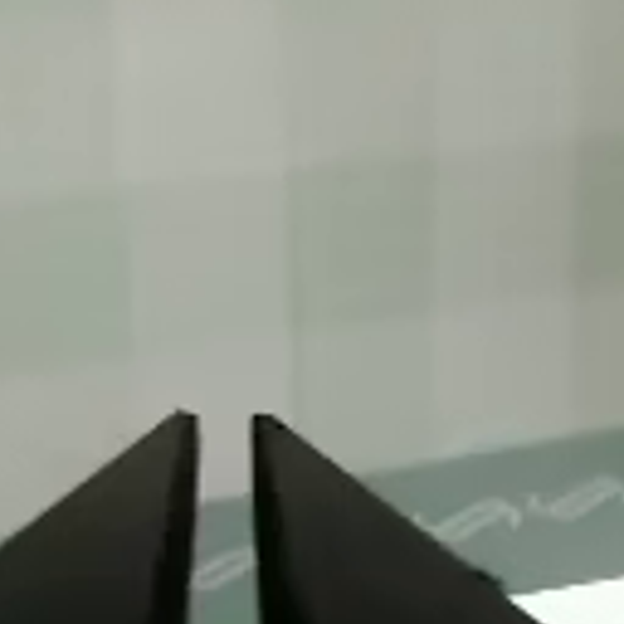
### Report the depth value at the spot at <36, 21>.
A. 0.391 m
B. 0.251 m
B. 0.251 m

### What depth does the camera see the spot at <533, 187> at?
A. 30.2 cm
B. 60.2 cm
A. 30.2 cm

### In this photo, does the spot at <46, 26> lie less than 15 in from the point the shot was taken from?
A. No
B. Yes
B. Yes

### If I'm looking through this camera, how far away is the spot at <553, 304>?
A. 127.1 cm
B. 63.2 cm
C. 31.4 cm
C. 31.4 cm

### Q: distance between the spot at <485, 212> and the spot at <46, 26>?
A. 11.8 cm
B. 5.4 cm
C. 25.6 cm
A. 11.8 cm

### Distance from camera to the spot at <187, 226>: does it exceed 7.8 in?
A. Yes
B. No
A. Yes

